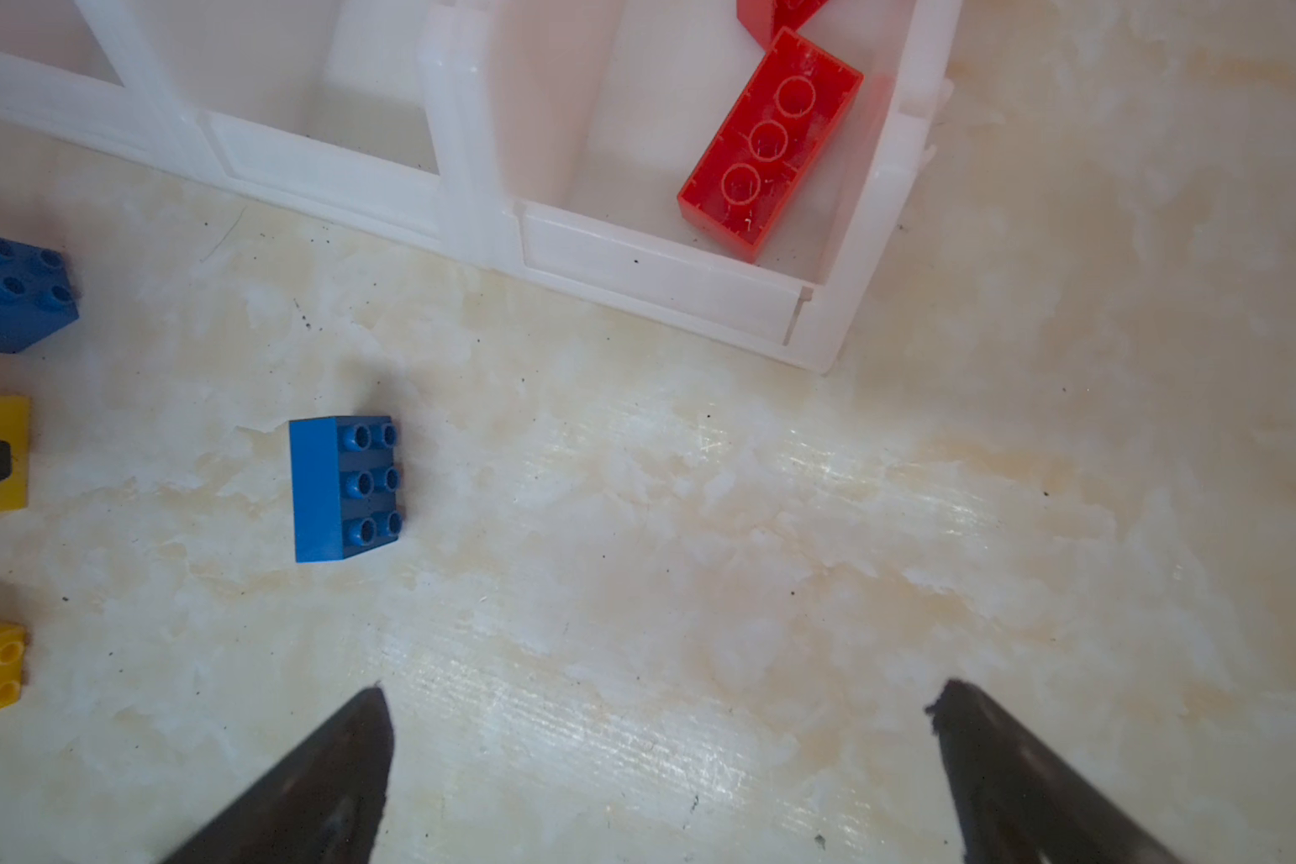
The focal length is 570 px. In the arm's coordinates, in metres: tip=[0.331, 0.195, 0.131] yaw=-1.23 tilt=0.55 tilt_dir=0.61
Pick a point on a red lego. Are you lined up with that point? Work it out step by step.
Red lego: pixel (799, 94)
Where the gripper would land: (706, 563)
Offset right in the picture ≈ 0.034 m
Offset up in the picture ≈ 0.152 m
Picture right, in the arm's axes = (cos(yaw), sin(yaw)) = (cos(-1.23), sin(-1.23)) = (0.334, -0.942)
Picture up, in the arm's axes = (-sin(yaw), cos(yaw)) = (0.942, 0.334)
Move = offset right * picture right + offset up * picture up = 0.034 * (0.334, -0.942) + 0.152 * (0.942, 0.334) = (0.155, 0.019) m
Target = tip + move = (0.331, 0.195) + (0.155, 0.019) = (0.486, 0.214) m
Length of the move = sqrt(0.155^2 + 0.019^2) = 0.156 m
Lined up (within 0.02 m)? 0.156 >= 0.02, so no
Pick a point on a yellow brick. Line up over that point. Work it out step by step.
Yellow brick: pixel (9, 416)
Where the gripper would land: (706, 563)
Offset right in the picture ≈ -0.313 m
Offset up in the picture ≈ 0.053 m
Picture right, in the arm's axes = (cos(yaw), sin(yaw)) = (cos(-1.23), sin(-1.23)) = (0.334, -0.942)
Picture up, in the arm's axes = (-sin(yaw), cos(yaw)) = (0.942, 0.334)
Move = offset right * picture right + offset up * picture up = -0.313 * (0.334, -0.942) + 0.053 * (0.942, 0.334) = (-0.055, 0.313) m
Target = tip + move = (0.331, 0.195) + (-0.055, 0.313) = (0.276, 0.508) m
Length of the move = sqrt((-0.055)^2 + 0.313^2) = 0.318 m
Lined up to begin with (within 0.02 m)? 0.318 >= 0.02, so no
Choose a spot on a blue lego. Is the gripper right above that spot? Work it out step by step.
Blue lego: pixel (3, 287)
Where the gripper would land: (706, 563)
Offset right in the picture ≈ -0.282 m
Offset up in the picture ≈ 0.101 m
Picture right, in the arm's axes = (cos(yaw), sin(yaw)) = (cos(-1.23), sin(-1.23)) = (0.334, -0.942)
Picture up, in the arm's axes = (-sin(yaw), cos(yaw)) = (0.942, 0.334)
Move = offset right * picture right + offset up * picture up = -0.282 * (0.334, -0.942) + 0.101 * (0.942, 0.334) = (0.001, 0.299) m
Target = tip + move = (0.331, 0.195) + (0.001, 0.299) = (0.332, 0.494) m
Length of the move = sqrt(0.001^2 + 0.299^2) = 0.299 m
Lined up (within 0.02 m)? 0.299 >= 0.02, so no
